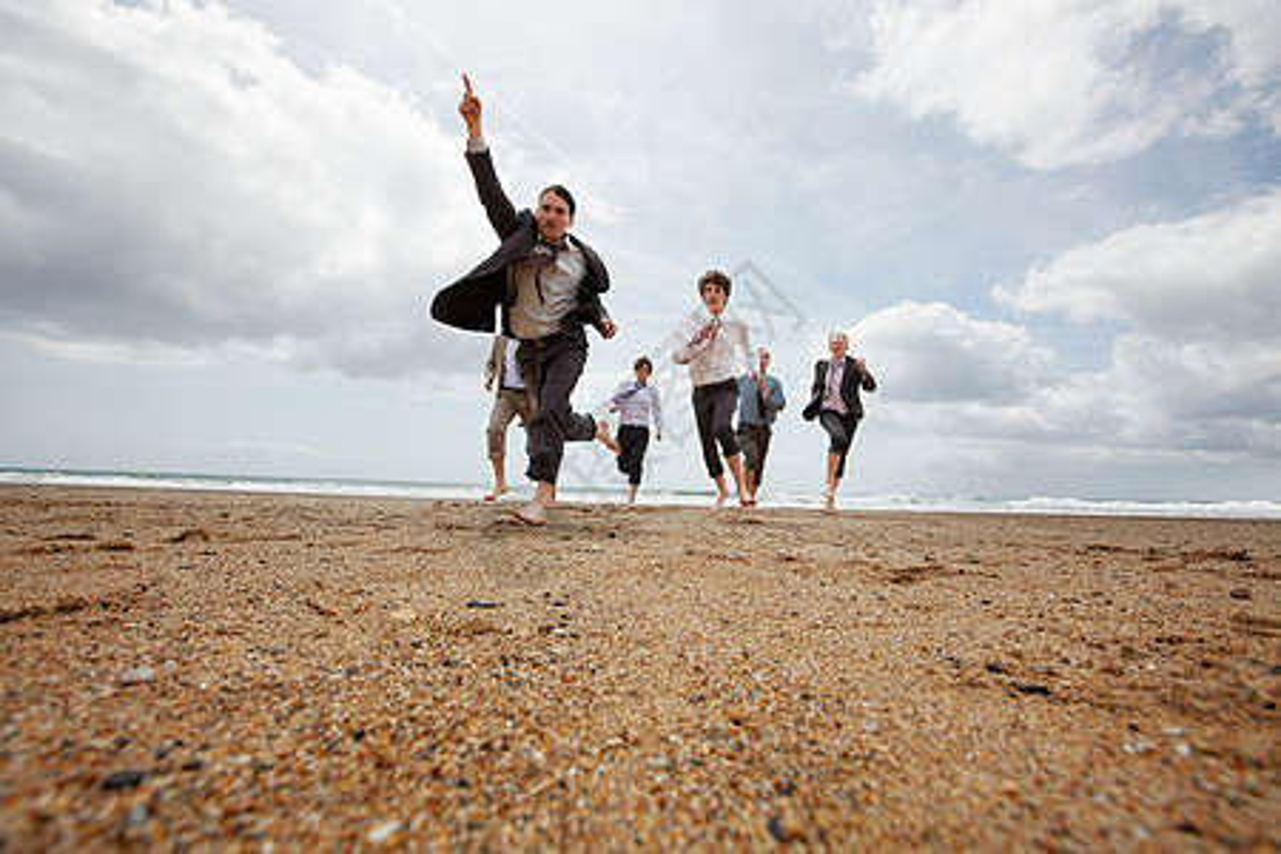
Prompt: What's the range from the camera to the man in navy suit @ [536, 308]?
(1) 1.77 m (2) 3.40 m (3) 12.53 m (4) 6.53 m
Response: 2

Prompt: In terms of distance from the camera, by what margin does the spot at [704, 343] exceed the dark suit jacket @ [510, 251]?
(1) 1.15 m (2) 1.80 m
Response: 2

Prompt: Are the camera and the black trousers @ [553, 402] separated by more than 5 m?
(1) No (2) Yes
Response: 1

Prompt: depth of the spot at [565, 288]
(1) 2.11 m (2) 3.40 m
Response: 2

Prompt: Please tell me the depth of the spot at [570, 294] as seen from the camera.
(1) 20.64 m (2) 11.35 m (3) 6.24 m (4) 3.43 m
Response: 4

